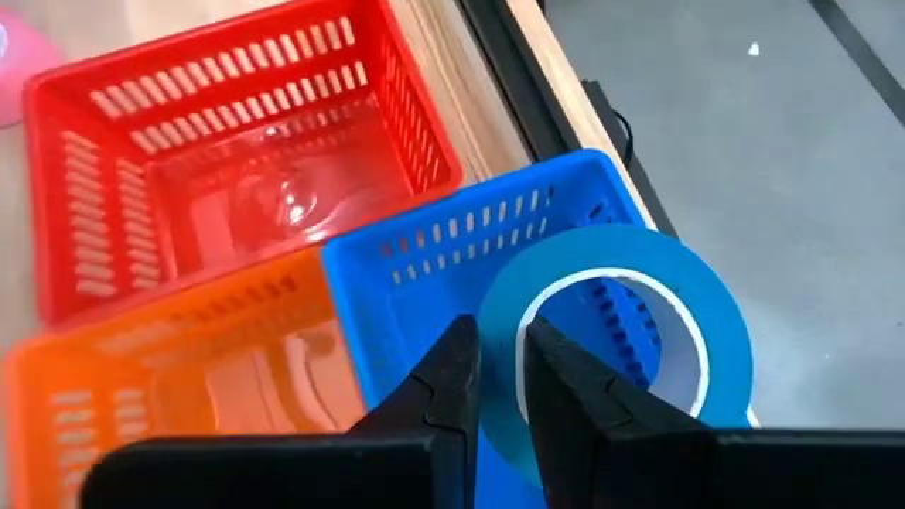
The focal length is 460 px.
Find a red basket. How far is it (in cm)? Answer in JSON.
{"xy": [234, 140], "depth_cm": 24.0}
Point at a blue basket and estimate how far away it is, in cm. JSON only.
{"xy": [413, 267], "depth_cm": 20.2}
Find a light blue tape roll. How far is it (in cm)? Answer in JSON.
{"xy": [627, 253], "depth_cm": 10.0}
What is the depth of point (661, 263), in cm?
9.9
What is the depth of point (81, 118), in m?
0.20
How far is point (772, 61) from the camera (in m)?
1.27
